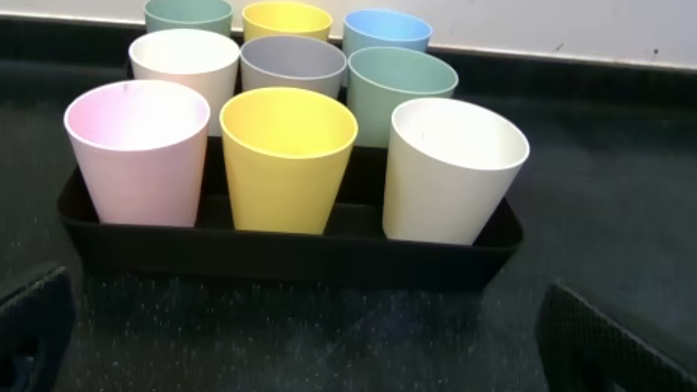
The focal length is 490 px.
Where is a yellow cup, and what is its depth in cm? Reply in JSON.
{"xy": [288, 126], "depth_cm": 32.5}
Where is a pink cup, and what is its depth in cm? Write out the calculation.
Position in the image: (136, 121)
Endpoints: (131, 222), (138, 80)
Apparent span = sqrt((138 - 131)**2 + (222 - 80)**2) = 142 px
Physical span ~ 8.7 cm
Depth = focal length * physical span / apparent span = 490 * 8.7 / 142 = 30.0 cm
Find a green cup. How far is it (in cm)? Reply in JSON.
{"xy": [399, 74], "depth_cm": 40.6}
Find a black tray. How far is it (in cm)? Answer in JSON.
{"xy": [345, 256], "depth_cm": 27.9}
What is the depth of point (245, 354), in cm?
25.3
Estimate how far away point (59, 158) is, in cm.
38.8
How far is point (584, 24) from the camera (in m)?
0.54
